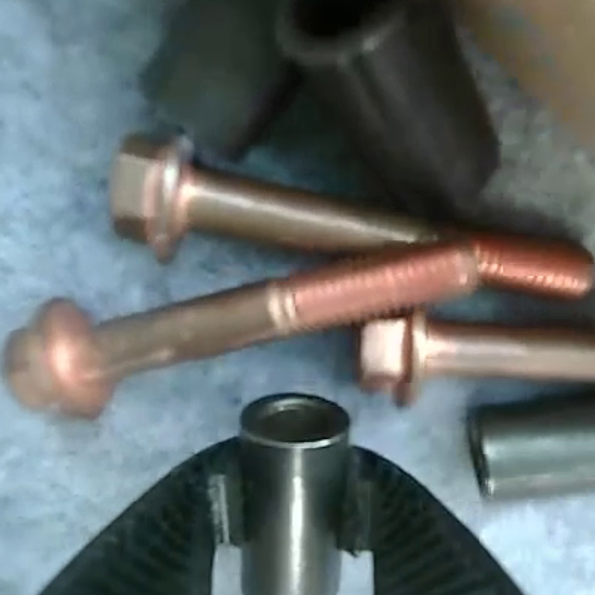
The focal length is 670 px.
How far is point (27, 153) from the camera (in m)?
0.108
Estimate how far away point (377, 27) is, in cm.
7.7
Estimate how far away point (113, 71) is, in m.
0.103
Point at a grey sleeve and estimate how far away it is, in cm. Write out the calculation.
Location: (580, 439)
Endpoints: (572, 391), (585, 491)
Span in the image = sqrt((585 - 572)^2 + (491 - 391)^2) = 101 px
True span ≈ 1.8 cm
Distance = focal length * true span / span in the image = 670 * 1.8 / 101 = 11.9 cm
